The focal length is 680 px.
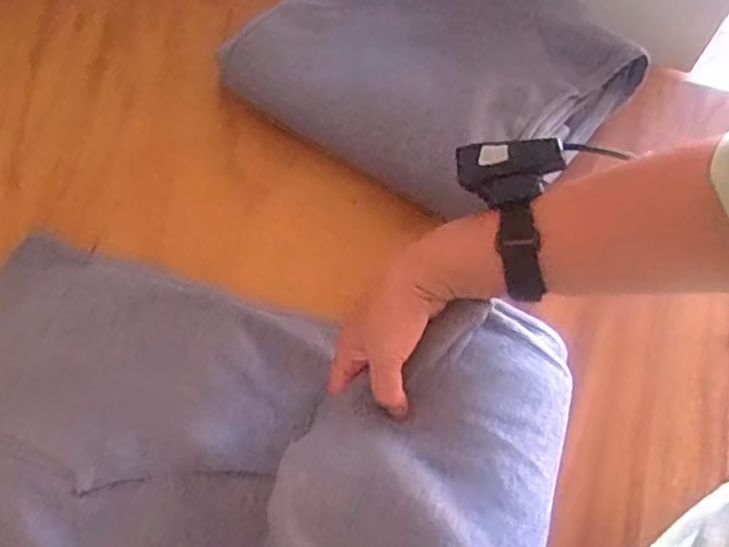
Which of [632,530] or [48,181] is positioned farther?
[48,181]

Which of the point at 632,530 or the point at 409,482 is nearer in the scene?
the point at 409,482

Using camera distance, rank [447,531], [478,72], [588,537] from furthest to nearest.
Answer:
1. [478,72]
2. [588,537]
3. [447,531]

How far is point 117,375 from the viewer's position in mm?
520

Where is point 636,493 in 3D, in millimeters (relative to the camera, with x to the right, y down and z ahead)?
(209, 169, 526)

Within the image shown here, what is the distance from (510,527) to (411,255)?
17.9 centimetres

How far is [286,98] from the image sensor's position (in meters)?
0.602

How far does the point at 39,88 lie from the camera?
630mm

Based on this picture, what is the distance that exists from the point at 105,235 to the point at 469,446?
0.359 meters

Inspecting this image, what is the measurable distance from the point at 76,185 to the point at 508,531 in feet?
1.482

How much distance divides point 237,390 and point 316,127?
0.789ft

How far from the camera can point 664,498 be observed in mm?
527

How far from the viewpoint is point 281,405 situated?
0.516 m

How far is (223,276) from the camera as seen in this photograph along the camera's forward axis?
59.9 cm

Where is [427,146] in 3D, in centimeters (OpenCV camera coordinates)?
(5.3, -10.7, 56.1)

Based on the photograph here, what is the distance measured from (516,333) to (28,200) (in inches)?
16.87

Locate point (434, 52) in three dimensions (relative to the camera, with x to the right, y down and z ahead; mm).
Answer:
(63, -200, 600)

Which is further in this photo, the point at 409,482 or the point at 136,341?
the point at 136,341

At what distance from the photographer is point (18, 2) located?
2.091 ft

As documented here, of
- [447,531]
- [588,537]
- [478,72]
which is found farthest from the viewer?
[478,72]

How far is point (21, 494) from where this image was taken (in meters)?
0.486

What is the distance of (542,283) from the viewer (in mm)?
420

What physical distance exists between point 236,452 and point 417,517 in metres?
0.151
